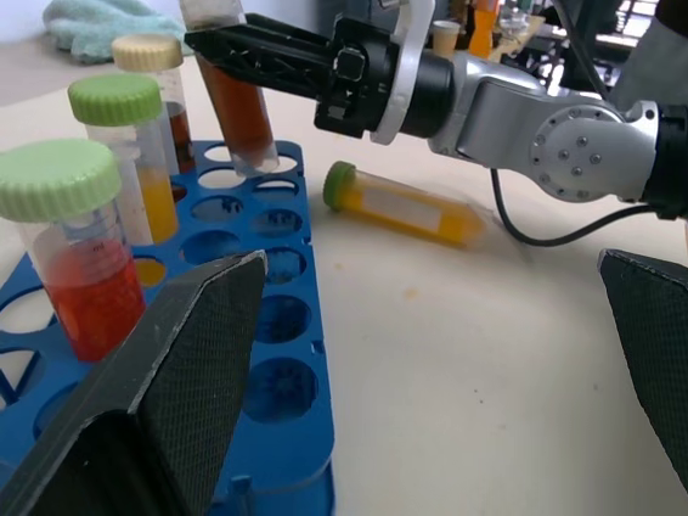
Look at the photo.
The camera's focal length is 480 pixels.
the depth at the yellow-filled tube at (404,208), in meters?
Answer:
approximately 0.325 m
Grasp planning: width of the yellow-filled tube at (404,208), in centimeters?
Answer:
approximately 3.2 cm
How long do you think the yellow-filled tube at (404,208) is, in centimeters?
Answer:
approximately 11.0 cm
